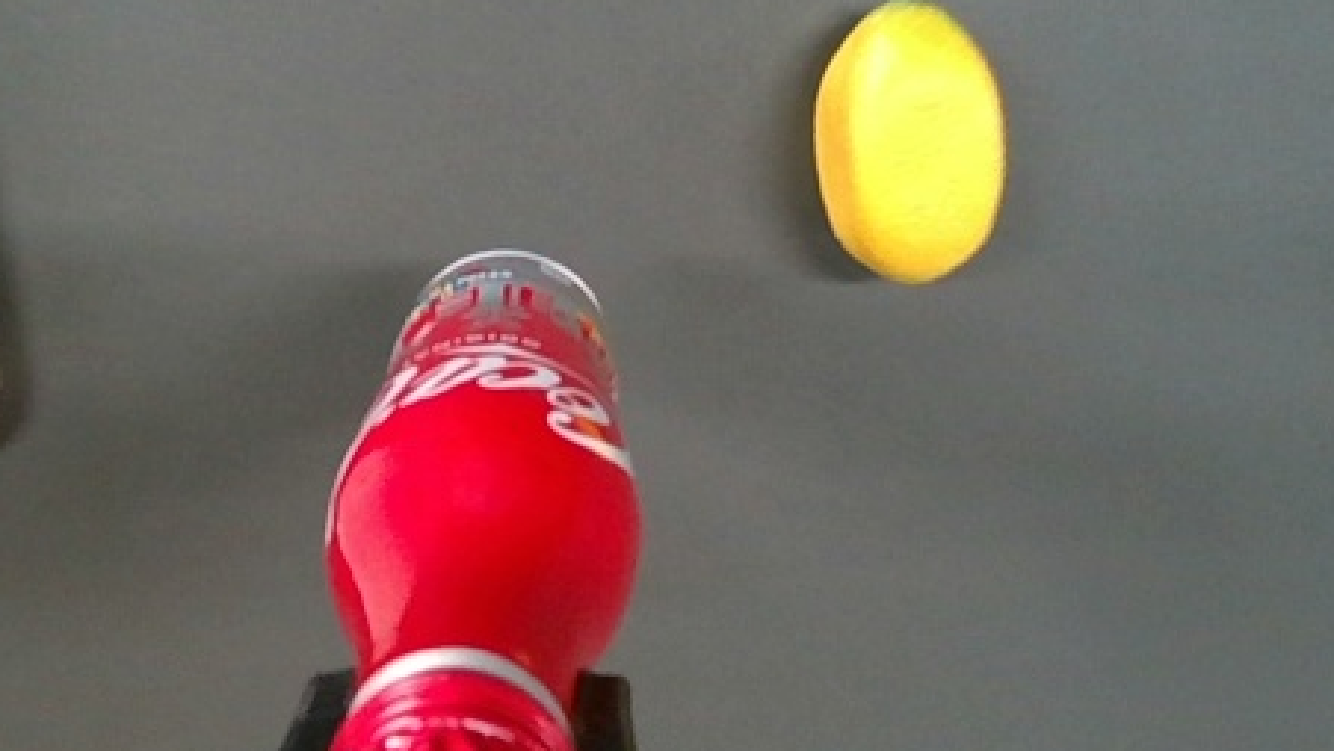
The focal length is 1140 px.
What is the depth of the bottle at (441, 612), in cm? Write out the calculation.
Real span: about 4.1 cm
Edge pixels: (339, 609), (619, 618)
Span in pixels = sqrt((619 - 339)^2 + (618 - 609)^2) = 280 px
Depth = focal length * real span / span in pixels = 1140 * 4.1 / 280 = 16.7 cm
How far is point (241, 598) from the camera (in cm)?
41.2
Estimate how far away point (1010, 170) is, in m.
0.38
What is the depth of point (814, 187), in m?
0.38
